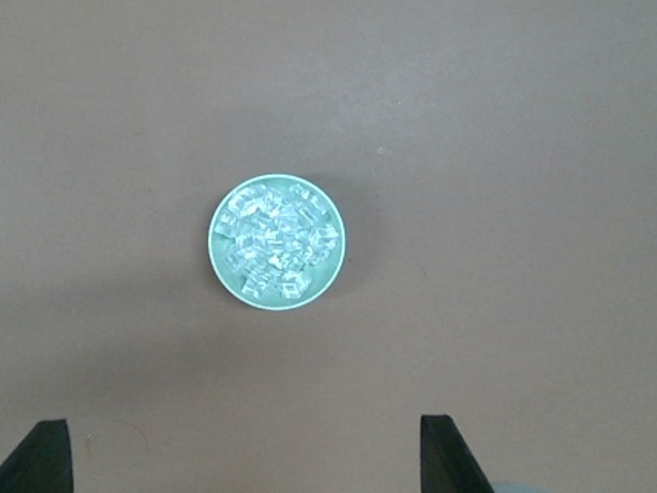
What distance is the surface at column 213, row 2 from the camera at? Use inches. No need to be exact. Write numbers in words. twenty-three inches
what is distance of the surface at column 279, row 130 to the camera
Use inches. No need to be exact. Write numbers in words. twenty-four inches
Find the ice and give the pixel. column 277, row 244
